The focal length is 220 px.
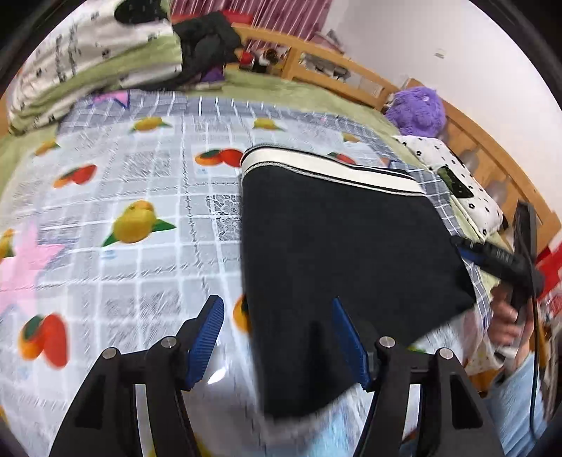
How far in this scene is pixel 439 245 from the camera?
23.6 centimetres

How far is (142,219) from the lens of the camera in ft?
0.680

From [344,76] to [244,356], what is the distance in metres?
2.376

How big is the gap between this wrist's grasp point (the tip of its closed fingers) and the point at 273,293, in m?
0.027

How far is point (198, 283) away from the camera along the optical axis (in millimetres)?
188

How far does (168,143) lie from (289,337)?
33.5 centimetres

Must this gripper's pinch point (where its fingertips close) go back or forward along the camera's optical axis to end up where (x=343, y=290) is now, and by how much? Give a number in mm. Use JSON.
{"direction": "forward", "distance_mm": 37}

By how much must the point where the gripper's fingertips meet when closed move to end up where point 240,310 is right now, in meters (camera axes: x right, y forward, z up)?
(-0.033, 0.055, -0.025)

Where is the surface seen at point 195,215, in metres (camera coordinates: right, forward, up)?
(-0.093, 0.233, 0.032)

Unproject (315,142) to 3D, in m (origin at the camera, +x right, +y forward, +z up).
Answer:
(0.084, 0.436, 0.223)

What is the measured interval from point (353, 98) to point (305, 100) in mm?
556

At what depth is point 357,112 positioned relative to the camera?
2.900 ft

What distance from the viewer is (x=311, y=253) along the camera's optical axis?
182 mm

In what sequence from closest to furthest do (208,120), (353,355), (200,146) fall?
(353,355) < (200,146) < (208,120)

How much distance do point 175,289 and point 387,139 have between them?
3.142 ft

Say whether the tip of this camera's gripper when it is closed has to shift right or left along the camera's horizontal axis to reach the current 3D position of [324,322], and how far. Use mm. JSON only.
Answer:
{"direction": "right", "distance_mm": 33}

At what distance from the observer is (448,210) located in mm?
468

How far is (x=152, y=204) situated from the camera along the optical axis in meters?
0.223

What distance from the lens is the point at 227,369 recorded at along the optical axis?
15.0 cm

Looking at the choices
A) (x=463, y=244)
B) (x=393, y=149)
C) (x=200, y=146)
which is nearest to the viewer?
(x=463, y=244)

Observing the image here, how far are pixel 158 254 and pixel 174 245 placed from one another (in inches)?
0.76

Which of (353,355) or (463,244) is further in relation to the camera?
(463,244)

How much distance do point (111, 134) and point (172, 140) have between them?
0.437 ft

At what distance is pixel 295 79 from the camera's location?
33.45 inches

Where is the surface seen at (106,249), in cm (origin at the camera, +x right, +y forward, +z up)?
(-17.7, 17.3, -0.5)

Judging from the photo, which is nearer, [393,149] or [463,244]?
[463,244]

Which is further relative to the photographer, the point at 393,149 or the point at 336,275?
the point at 393,149
